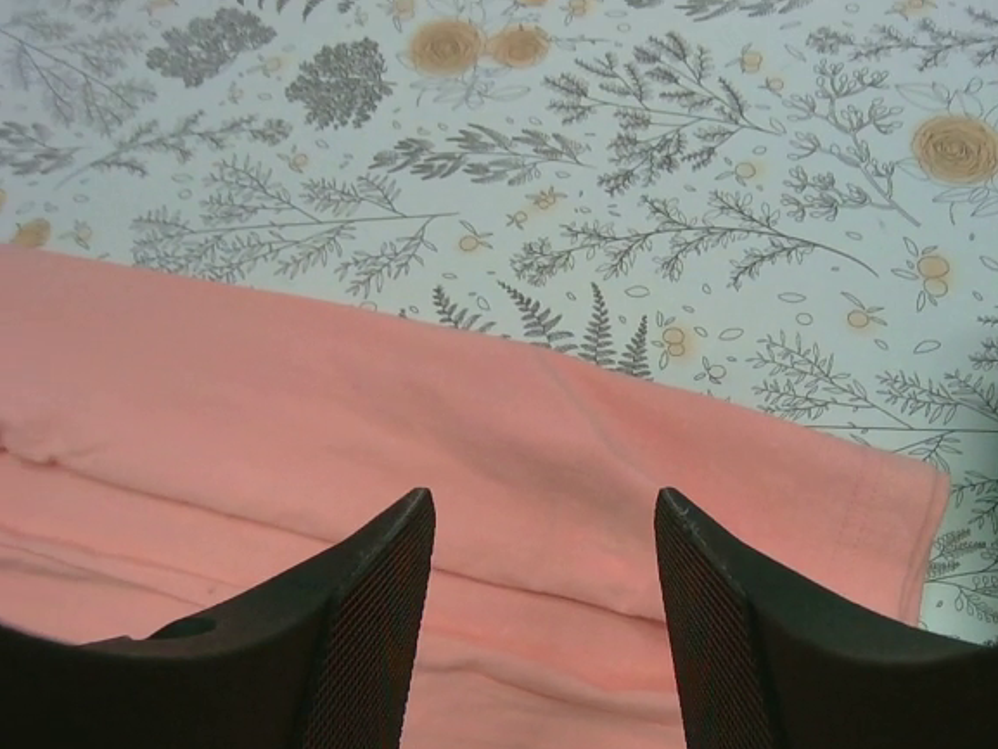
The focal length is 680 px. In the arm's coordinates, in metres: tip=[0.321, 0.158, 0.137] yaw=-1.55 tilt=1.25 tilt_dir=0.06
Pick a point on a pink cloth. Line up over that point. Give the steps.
Pink cloth: at (196, 435)
Going straight down, the gripper lands at: (580, 580)
Gap right in the image ≈ -0.166 m
Gap up in the image ≈ 0.062 m
Image right, in the arm's axes = (cos(yaw), sin(yaw)) = (cos(-1.55), sin(-1.55)) = (0.021, -1.000)
Image up, in the arm's axes = (-sin(yaw), cos(yaw)) = (1.000, 0.021)
Move = gap right * image right + gap up * image up = -0.166 * (0.021, -1.000) + 0.062 * (1.000, 0.021) = (0.059, 0.167) m
Goal = tip + move = (0.321, 0.158) + (0.059, 0.167) = (0.380, 0.325) m
Length of the move = sqrt(0.059^2 + 0.167^2) = 0.177 m
Lined up already (within 0.02 m)? 0.177 >= 0.02, so no
